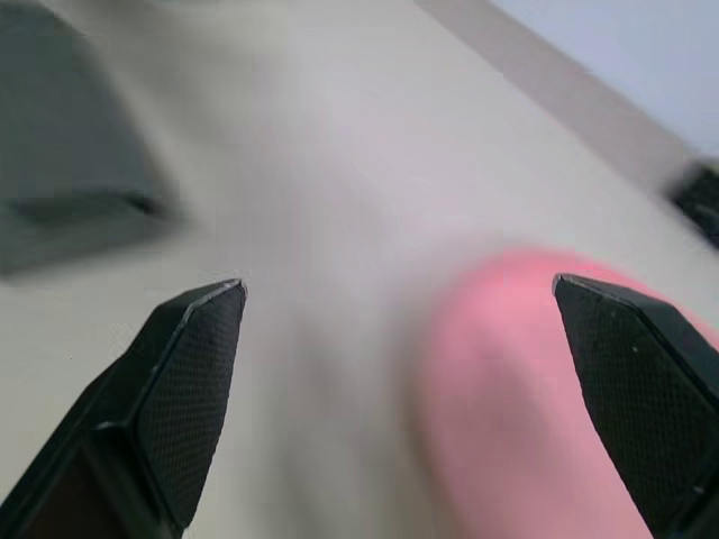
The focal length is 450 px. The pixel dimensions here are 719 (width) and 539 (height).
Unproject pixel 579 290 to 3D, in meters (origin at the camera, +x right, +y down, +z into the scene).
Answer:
(0.047, 0.005, 0.091)

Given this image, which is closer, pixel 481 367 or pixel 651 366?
pixel 651 366

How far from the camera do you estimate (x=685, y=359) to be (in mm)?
62

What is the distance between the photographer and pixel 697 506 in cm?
5.9

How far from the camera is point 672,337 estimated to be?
0.066 metres

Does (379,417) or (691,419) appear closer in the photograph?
(691,419)

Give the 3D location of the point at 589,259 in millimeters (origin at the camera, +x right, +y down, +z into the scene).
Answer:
(142, -4, 265)

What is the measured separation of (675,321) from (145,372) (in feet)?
0.267

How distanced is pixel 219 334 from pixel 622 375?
73 millimetres

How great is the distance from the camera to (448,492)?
15.6 centimetres

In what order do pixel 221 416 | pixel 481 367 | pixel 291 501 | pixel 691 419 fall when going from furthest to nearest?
pixel 481 367 → pixel 291 501 → pixel 221 416 → pixel 691 419

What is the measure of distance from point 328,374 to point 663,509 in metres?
0.126

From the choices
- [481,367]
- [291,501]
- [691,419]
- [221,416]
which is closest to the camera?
[691,419]

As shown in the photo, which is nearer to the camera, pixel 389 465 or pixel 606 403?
pixel 606 403

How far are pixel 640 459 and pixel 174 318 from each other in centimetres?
7.9

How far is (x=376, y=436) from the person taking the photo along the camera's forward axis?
0.165m

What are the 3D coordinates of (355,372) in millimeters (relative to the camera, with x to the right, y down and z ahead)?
(1, 43, 181)

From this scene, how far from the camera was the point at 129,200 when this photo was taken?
18.6cm

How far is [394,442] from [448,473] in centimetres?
2.2

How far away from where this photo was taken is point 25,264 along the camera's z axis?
172 mm

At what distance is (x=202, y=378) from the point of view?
7.6cm

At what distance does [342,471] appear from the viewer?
15.4 centimetres
